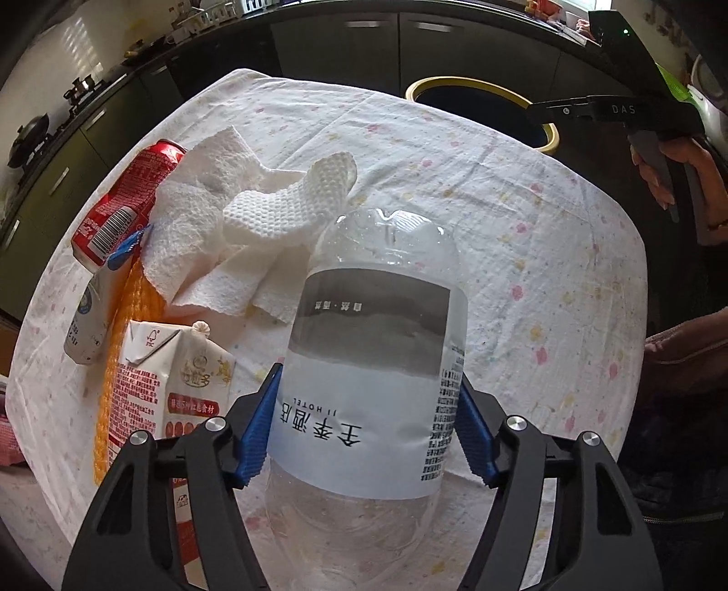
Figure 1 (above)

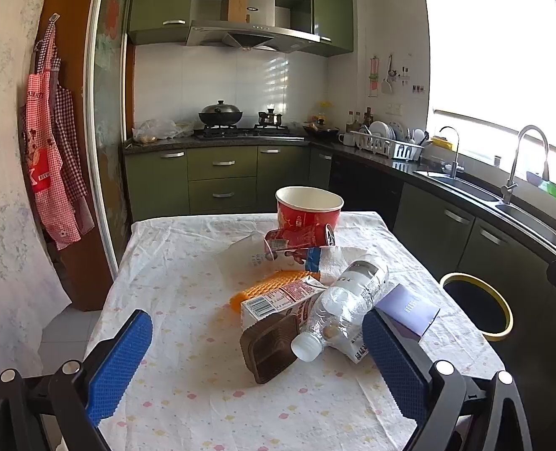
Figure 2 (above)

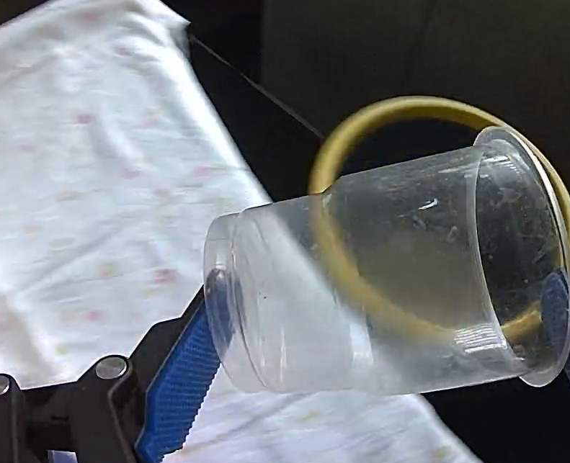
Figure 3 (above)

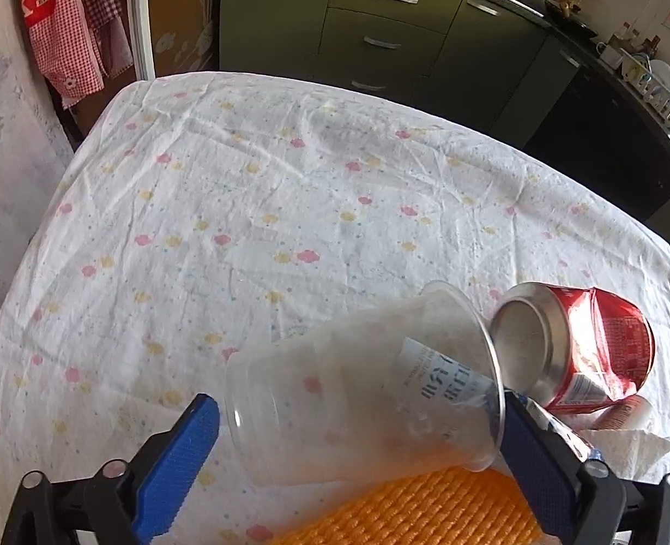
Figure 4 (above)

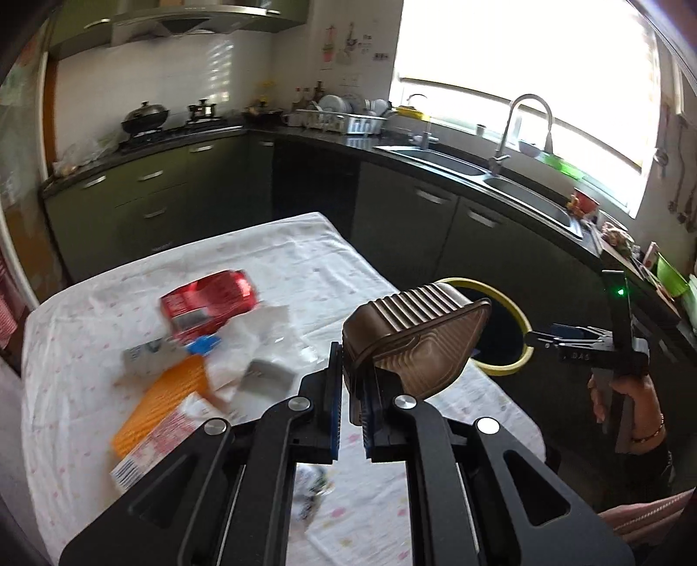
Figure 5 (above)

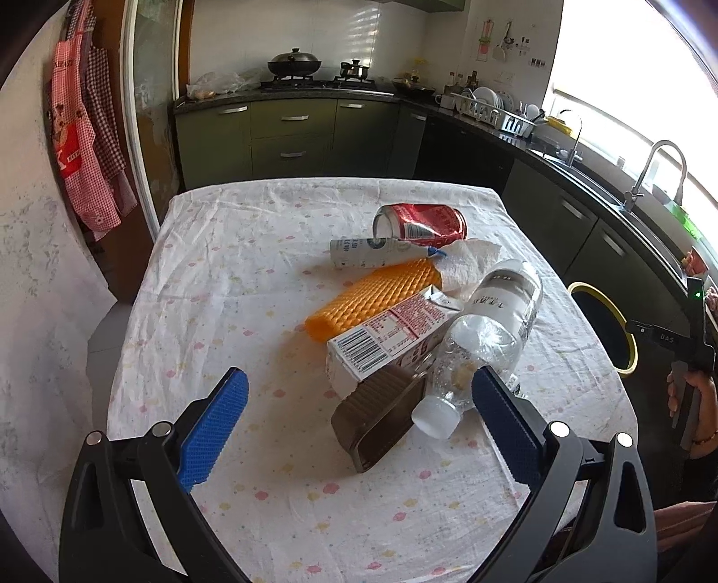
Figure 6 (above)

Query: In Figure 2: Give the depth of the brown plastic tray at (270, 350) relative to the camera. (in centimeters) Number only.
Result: 24.3
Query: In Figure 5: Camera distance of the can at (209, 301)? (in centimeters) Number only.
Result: 26.5
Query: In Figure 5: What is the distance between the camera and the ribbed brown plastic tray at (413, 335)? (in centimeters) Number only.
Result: 10.2
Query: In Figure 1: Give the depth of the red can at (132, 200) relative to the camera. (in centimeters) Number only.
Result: 13.6
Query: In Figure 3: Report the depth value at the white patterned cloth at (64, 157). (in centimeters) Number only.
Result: 28.8
